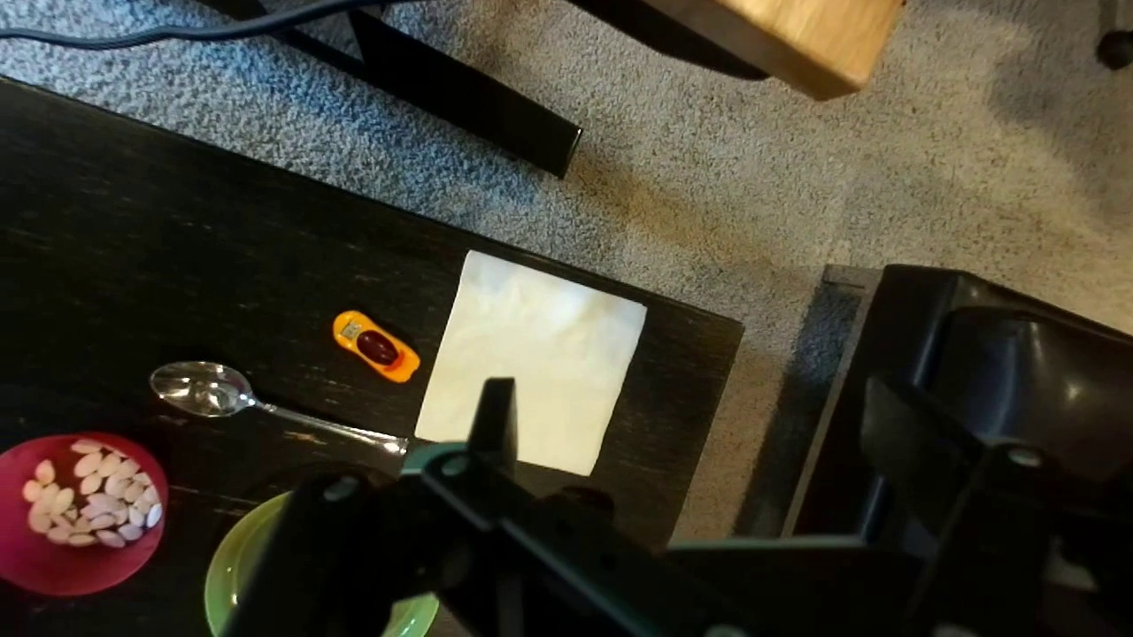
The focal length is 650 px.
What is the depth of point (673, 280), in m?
1.033
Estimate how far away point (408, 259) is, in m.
0.530
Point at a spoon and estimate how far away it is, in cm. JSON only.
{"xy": [208, 389], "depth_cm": 50.1}
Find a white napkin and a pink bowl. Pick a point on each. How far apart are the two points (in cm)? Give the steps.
White napkin: pixel (539, 353), depth ≈ 56.4 cm
Pink bowl: pixel (79, 575), depth ≈ 49.7 cm
Difference in the image plane ≈ 38.6 cm
Depth difference = 56.4 − 49.7 = 6.7 cm
Total distance = √(difference in the image plane² + depth difference²) = √(38.6² + 6.7²) = 39.2 cm
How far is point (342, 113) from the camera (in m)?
0.915
